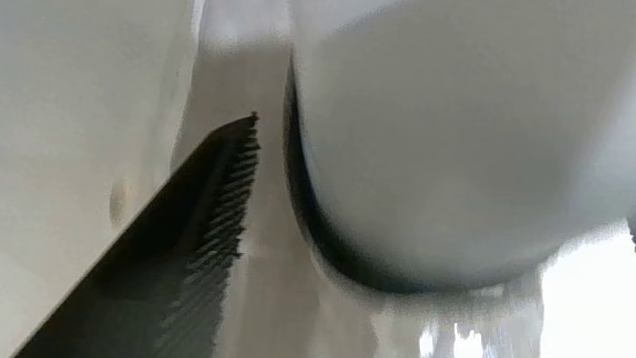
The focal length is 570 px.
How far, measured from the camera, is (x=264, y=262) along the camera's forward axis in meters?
0.292

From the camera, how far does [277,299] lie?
0.290m

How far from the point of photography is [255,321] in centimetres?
28.9

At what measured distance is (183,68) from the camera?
0.305 meters

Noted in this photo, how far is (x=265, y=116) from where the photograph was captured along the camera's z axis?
307 mm

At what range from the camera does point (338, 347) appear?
28.7 centimetres

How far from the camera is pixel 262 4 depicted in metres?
0.311

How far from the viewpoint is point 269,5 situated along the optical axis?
311mm
